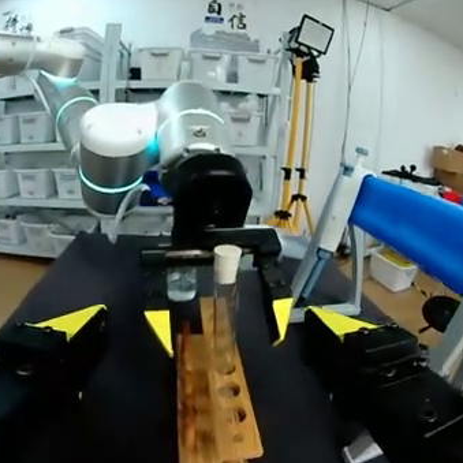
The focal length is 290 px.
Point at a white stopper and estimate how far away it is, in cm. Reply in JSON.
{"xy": [227, 254], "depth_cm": 21.6}
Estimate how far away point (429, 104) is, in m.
2.416
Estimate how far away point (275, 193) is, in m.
2.012
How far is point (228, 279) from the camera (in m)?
0.220
